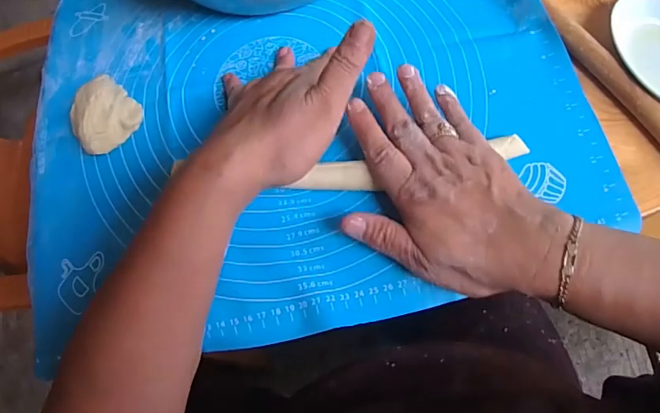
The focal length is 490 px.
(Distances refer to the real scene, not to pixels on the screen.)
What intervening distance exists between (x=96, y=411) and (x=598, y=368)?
3.332 feet

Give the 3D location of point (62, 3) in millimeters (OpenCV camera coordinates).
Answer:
(-300, -209, 441)

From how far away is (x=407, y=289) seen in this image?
32.3 centimetres

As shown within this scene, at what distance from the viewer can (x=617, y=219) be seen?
32.4 cm

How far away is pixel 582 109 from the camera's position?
35.5 centimetres

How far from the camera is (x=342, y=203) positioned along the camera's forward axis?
0.345 m

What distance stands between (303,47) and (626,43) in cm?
27.9

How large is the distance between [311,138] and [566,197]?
201mm

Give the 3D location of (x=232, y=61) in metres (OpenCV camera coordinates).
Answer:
(-0.085, -0.120, 0.395)

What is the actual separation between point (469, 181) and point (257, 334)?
6.80 inches

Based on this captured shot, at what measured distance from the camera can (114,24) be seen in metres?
0.417

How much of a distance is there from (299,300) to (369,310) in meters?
0.047

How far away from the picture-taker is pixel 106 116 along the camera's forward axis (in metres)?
0.358

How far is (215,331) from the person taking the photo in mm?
321

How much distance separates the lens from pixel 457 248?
28.4 cm

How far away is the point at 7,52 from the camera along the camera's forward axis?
1132 mm

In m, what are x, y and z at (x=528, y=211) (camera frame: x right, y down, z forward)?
(0.119, 0.005, 0.278)
